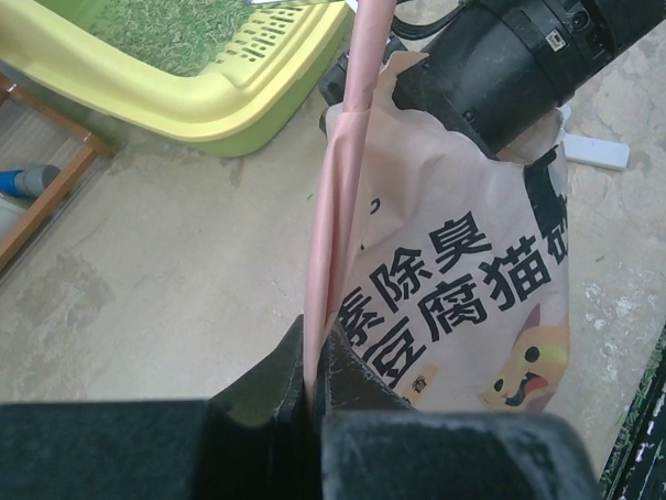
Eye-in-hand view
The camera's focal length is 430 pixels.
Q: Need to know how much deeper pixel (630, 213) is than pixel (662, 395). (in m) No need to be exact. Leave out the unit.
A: 0.05
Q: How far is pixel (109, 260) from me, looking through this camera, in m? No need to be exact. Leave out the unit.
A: 0.41
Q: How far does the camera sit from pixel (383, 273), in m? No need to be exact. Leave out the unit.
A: 0.17
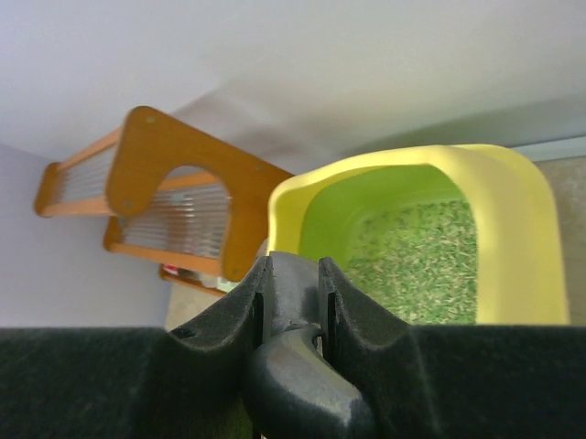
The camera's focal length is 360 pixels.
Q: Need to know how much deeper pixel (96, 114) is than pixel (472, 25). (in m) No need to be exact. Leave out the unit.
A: 0.25
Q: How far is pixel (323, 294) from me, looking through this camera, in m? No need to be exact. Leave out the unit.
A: 0.10
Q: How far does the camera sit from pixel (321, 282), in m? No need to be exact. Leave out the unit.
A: 0.11
